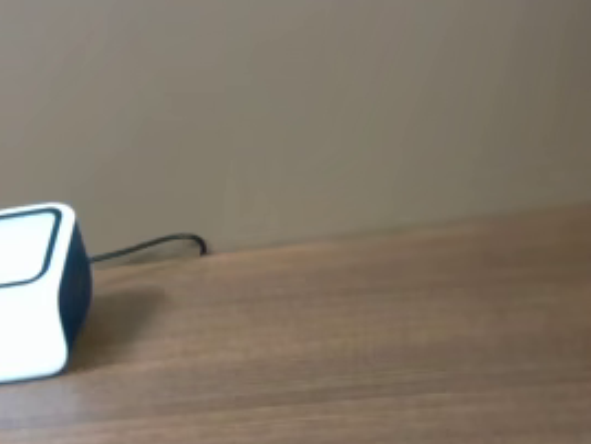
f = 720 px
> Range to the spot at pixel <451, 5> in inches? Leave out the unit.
22.0
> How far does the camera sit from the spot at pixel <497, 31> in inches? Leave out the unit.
22.3
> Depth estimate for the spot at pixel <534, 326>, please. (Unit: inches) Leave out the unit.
18.1
